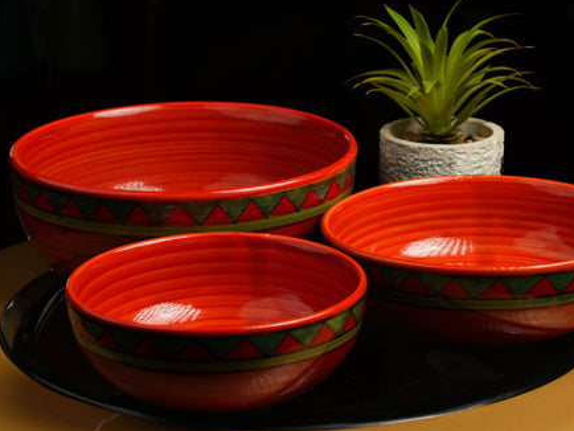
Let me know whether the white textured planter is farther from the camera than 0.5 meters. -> Yes
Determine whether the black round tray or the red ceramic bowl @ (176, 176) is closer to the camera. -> The black round tray
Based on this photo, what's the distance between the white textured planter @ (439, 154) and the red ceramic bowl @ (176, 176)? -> 0.187 meters
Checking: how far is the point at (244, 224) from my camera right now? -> 1.007 meters
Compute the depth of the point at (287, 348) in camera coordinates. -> 0.886 meters
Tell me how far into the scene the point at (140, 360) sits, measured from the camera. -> 0.884 meters
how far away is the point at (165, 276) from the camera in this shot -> 0.995 meters
